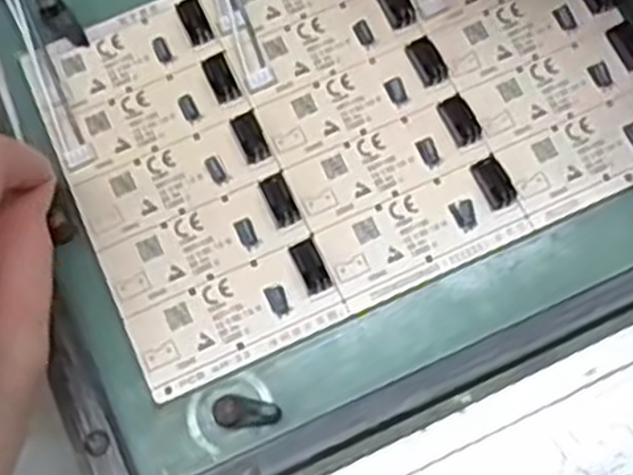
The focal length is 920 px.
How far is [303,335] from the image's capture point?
0.289 metres

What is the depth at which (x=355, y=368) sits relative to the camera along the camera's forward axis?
0.931 feet

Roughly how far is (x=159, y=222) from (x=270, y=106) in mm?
54

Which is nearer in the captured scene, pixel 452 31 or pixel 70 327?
pixel 70 327

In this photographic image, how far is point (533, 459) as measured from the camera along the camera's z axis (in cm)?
26.5

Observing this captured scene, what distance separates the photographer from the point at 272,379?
11.23 inches

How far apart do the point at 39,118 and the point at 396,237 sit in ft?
0.419

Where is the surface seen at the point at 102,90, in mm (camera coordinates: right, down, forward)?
(-73, -50, 313)

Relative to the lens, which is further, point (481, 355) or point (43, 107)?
point (43, 107)

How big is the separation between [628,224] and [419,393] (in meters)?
0.090

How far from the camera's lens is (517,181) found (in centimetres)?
29.9

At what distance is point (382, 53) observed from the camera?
0.314 metres

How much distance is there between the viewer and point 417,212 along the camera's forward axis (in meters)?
0.297

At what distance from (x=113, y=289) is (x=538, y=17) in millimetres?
171

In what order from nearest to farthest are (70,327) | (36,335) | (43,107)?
(36,335) < (70,327) < (43,107)

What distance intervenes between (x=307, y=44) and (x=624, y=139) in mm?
112

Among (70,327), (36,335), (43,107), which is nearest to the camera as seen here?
(36,335)

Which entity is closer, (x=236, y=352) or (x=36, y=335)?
(x=36, y=335)

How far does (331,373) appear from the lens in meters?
0.285

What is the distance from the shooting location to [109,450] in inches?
10.65

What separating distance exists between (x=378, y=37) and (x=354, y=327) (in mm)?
102

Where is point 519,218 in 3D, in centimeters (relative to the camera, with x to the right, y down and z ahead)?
(6.6, -0.6, 29.6)

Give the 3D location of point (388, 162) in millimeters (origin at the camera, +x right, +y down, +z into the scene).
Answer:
(24, -25, 303)
